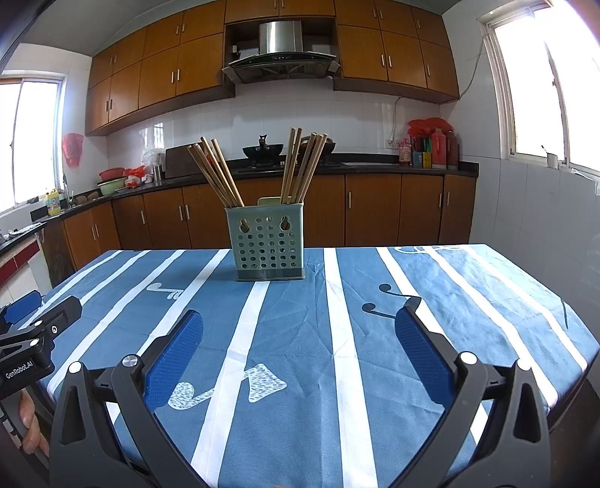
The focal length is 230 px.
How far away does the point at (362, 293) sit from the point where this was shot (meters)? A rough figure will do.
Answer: Its depth is about 0.36 m.
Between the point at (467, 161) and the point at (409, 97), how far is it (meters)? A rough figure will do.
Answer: About 0.78 m, straight-line.
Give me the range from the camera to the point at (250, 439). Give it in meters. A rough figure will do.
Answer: About 0.15 m from the camera.
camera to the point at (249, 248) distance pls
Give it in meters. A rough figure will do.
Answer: That's 0.39 m.
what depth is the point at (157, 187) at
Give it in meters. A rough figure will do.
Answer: Somewhere near 1.41 m.
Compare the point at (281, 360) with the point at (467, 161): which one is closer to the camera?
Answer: It looks like the point at (281, 360) is nearer.
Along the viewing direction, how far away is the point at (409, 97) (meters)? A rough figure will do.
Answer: Looks like 1.64 m.
